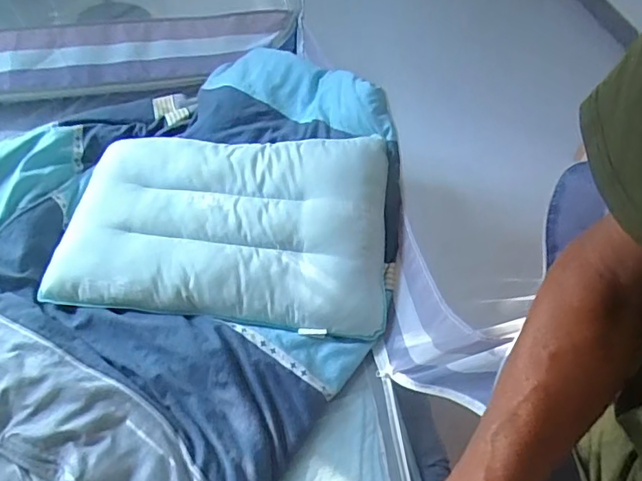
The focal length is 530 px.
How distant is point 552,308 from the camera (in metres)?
0.381

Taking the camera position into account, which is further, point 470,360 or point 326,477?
point 326,477

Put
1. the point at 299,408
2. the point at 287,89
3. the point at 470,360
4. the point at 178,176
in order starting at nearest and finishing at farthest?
the point at 470,360 → the point at 299,408 → the point at 178,176 → the point at 287,89

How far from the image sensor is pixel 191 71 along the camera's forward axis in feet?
4.213

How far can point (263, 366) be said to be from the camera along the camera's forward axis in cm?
86.1

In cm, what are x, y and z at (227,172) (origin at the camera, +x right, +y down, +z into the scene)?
(-16.6, -12.1, 93.9)

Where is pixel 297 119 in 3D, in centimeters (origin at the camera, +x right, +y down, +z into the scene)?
(-4.6, -24.1, 104.3)

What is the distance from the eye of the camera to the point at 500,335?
2.141 ft

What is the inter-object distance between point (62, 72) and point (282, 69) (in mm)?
554

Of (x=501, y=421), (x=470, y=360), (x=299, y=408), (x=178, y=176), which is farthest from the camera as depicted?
(x=178, y=176)

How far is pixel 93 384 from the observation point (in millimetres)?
794

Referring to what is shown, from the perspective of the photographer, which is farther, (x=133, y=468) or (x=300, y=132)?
(x=300, y=132)

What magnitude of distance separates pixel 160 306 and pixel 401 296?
406mm

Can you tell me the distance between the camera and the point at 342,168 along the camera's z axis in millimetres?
883

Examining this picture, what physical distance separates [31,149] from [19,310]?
0.346 meters

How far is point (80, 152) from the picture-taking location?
1034mm

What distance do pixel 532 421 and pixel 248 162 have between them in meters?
0.711

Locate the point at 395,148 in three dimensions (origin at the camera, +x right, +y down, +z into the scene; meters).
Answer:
(0.134, -0.165, 0.946)

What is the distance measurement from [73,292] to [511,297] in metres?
0.682

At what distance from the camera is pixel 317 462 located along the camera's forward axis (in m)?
0.829

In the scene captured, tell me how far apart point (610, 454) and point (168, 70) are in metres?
1.185

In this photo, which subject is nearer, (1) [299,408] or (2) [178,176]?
(1) [299,408]

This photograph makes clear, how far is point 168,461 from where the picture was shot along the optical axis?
0.772 m
